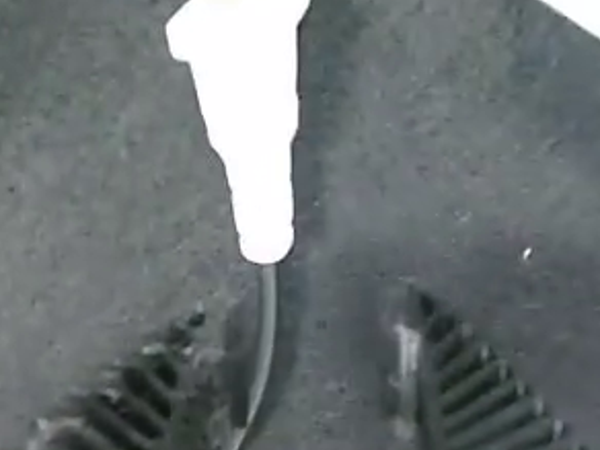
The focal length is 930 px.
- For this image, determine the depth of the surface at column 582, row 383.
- ~0.155 metres
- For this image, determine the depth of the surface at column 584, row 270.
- ~0.146 metres
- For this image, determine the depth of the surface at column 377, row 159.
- ~0.139 metres
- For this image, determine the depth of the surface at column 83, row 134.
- ~0.139 metres
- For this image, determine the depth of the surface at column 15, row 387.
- ~0.157 metres
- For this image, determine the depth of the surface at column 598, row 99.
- ~0.135 metres
